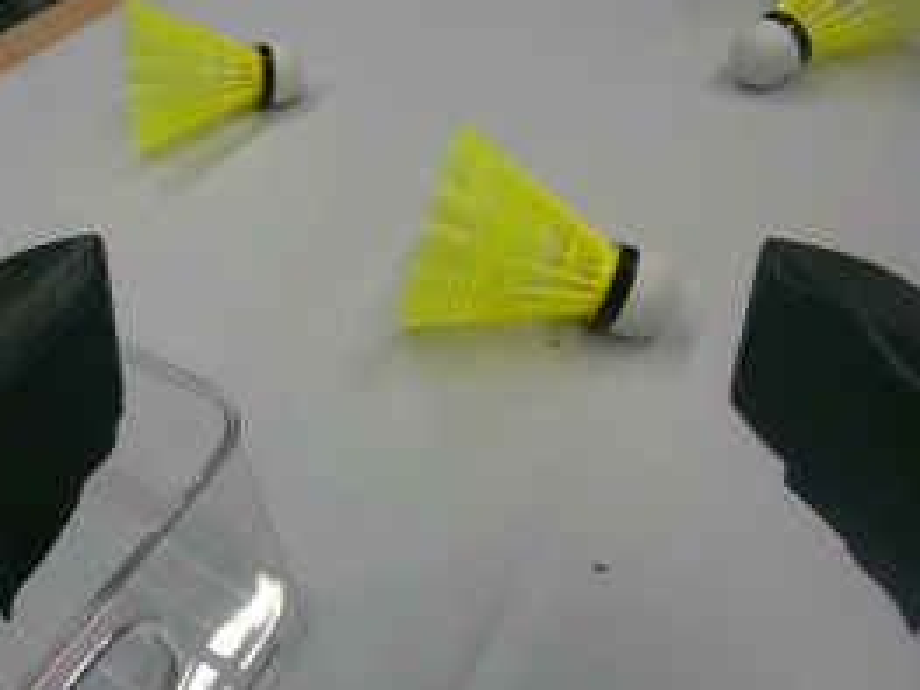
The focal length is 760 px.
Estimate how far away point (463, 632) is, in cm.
17.5
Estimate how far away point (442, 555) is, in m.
0.189
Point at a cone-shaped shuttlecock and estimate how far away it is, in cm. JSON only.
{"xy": [204, 75], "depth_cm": 31.9}
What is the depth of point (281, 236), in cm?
28.7
